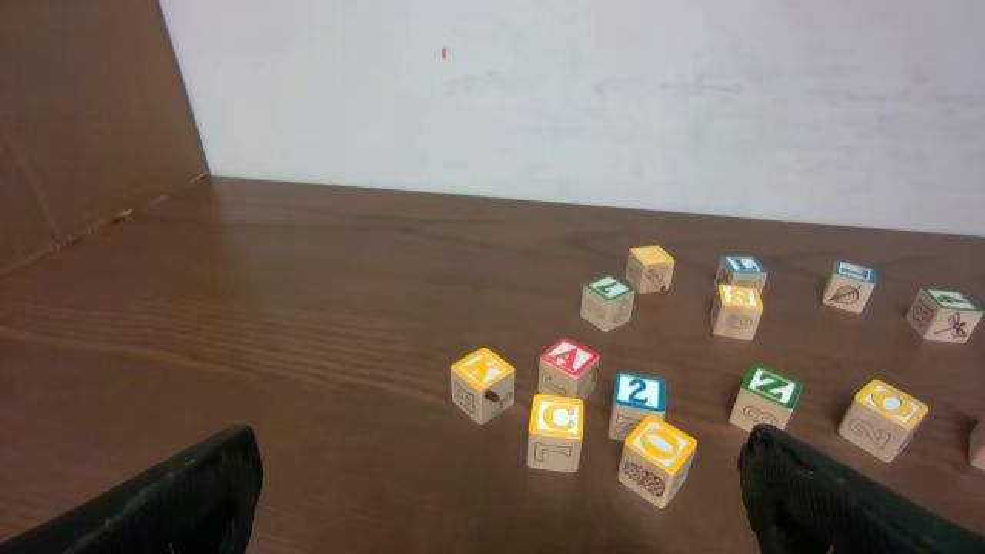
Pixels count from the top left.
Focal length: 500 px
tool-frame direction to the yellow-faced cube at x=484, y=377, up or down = down
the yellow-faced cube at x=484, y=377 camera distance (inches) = 12.1
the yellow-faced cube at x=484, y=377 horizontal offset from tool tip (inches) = left: 0.3
